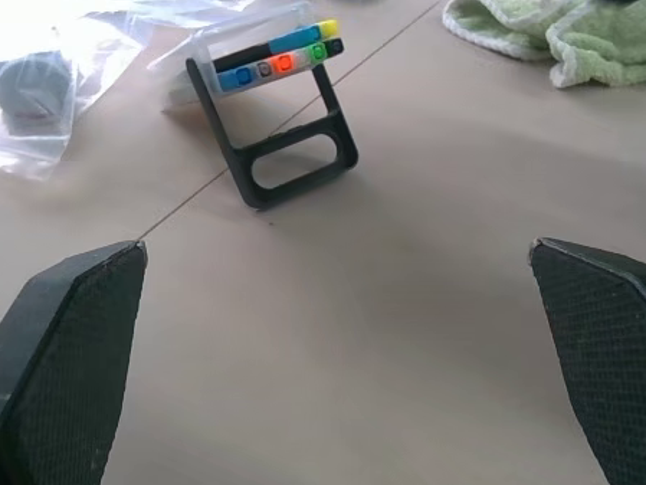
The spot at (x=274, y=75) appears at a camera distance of 32.7cm.
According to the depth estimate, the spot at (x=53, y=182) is 34.0cm from the camera.
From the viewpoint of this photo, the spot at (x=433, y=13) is 58.5cm away.
